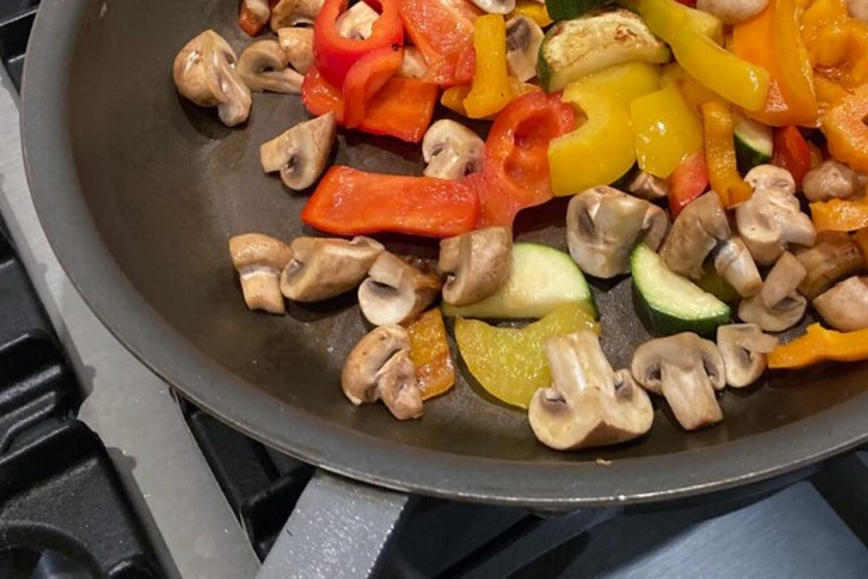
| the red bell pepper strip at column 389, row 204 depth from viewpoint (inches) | 15 |
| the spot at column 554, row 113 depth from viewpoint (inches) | 15 |
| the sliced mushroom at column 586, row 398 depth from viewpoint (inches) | 12 |
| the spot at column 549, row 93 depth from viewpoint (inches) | 15 |
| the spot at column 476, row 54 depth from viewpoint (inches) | 15 |
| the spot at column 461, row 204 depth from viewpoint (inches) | 14 |
